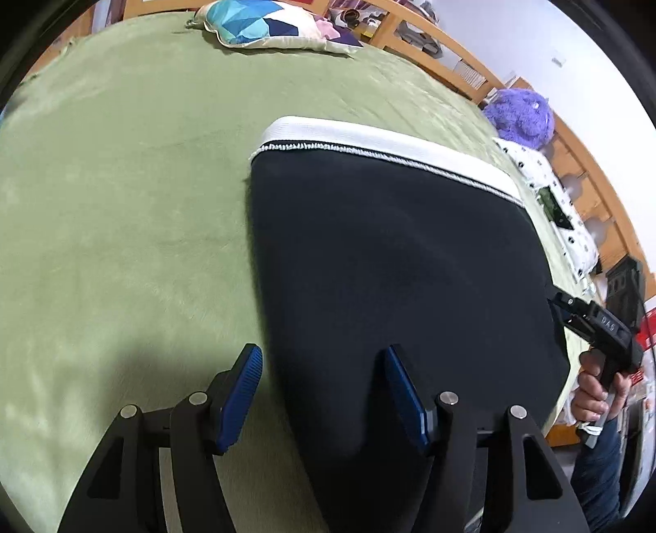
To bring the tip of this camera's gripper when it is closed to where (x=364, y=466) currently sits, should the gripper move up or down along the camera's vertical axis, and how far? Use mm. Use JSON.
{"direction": "down", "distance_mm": 46}

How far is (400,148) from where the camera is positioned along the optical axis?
0.168 m

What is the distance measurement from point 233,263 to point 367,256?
0.247 ft

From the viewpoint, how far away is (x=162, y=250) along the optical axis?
12.4 centimetres

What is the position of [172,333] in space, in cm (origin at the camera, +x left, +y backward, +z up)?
(7.7, -11.0, -2.5)

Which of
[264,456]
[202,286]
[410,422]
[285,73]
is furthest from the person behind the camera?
[285,73]

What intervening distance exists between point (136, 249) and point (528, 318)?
0.280 metres

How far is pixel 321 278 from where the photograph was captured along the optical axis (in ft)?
0.399

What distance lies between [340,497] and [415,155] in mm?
227

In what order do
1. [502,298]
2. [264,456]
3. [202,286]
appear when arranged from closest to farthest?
[264,456], [202,286], [502,298]

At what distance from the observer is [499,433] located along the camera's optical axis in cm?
5.5

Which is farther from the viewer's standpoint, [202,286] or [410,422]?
[202,286]

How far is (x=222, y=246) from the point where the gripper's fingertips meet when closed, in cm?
8.4

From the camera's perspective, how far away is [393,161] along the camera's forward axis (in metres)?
0.164

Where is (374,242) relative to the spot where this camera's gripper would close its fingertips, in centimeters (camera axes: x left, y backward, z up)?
(-2.8, -0.5, 5.8)

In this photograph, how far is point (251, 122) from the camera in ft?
0.656

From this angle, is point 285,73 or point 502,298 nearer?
point 502,298

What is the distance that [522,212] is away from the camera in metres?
0.209

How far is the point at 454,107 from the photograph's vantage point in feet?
2.186

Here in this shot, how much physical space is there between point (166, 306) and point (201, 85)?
274 millimetres

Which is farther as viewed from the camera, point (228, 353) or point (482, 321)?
point (482, 321)

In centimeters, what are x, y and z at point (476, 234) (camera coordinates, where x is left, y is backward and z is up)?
(-11.8, -16.8, 3.9)

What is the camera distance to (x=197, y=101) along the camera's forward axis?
0.623ft

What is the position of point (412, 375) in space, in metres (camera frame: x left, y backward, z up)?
(-0.033, -0.086, -0.033)

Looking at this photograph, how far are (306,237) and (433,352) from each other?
0.295 feet

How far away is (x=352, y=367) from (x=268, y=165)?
0.127m

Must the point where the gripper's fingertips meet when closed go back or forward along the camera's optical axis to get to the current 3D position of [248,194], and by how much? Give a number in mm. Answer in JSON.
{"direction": "forward", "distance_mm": 32}
